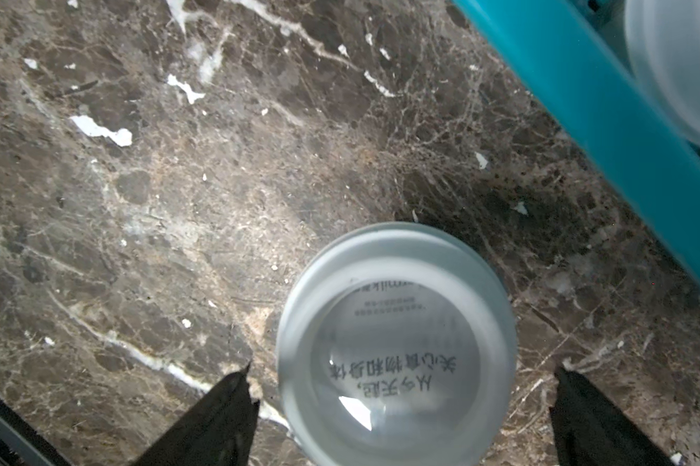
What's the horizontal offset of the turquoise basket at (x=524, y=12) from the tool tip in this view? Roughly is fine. right: 0.02 metres
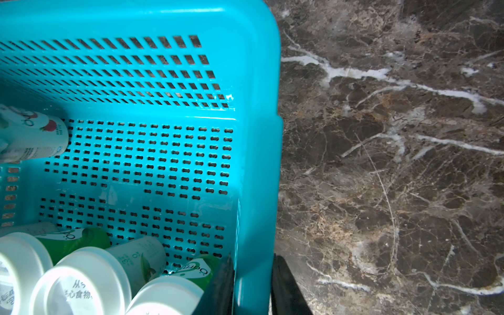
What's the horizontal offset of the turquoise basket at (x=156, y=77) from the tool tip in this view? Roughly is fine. left: 0.08 metres
